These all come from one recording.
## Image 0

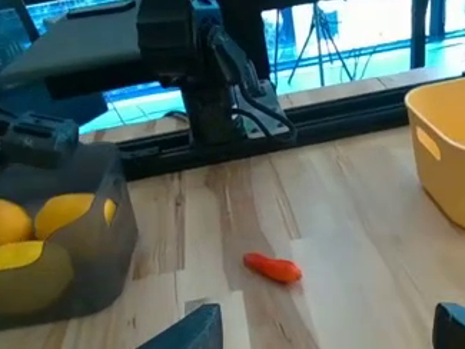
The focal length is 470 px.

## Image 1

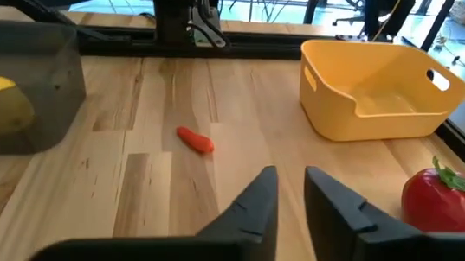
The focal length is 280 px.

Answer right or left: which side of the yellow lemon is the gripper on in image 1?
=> Right
